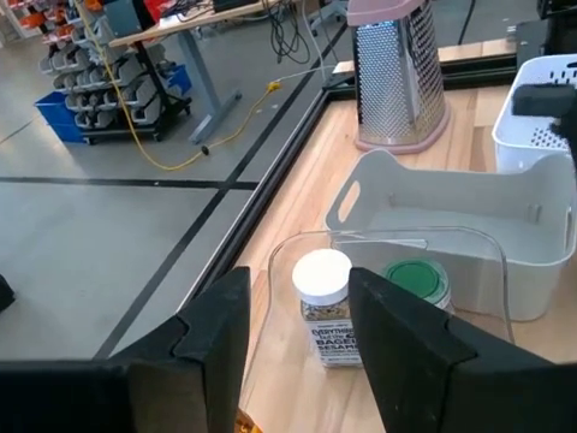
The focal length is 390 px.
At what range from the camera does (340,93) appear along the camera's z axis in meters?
0.739

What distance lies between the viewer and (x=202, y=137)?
286.7 centimetres

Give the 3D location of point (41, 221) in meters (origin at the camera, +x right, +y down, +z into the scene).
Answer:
(-1.694, 0.036, 2.558)

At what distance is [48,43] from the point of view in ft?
9.426

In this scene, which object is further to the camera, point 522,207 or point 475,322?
point 522,207

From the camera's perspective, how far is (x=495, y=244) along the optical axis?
38.0cm

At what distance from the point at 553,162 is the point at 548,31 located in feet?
1.107

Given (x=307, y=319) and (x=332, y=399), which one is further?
(x=332, y=399)

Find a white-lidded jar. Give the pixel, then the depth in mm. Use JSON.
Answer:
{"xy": [323, 302], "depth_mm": 280}

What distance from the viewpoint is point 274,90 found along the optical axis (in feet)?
10.420

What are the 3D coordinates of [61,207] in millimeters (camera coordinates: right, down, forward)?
(-1600, -64, 2646)

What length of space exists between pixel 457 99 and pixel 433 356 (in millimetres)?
654

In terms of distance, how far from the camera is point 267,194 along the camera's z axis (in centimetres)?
55.9

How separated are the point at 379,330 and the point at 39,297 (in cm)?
233.4

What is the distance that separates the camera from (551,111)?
0.274m

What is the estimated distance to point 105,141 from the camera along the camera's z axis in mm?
3339

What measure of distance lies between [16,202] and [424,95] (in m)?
3.287

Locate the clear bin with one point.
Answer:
(480,245)

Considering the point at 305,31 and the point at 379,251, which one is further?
the point at 305,31

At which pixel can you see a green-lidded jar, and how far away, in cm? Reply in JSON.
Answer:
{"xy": [414, 279], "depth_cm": 28.8}
